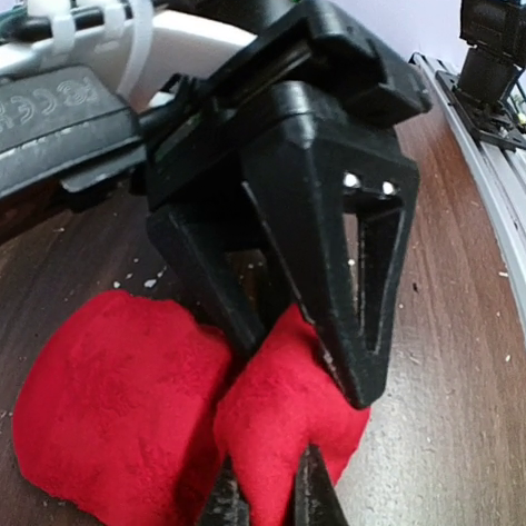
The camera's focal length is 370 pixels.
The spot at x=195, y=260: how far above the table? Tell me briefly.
Its height is 43 mm.
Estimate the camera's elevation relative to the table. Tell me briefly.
It's 129 mm up.
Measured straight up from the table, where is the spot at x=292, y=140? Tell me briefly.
It's 90 mm up.
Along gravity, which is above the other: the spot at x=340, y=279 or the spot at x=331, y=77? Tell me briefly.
It's the spot at x=331, y=77.
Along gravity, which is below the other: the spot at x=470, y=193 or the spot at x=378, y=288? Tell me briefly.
The spot at x=470, y=193 is lower.
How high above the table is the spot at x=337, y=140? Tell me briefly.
It's 89 mm up.
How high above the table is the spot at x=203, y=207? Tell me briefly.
Its height is 50 mm.
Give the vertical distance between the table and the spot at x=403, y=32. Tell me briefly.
It's 29 mm up.
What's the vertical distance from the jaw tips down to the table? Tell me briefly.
The tips are 24 mm up.
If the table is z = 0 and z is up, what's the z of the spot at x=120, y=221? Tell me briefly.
It's 0 mm up.
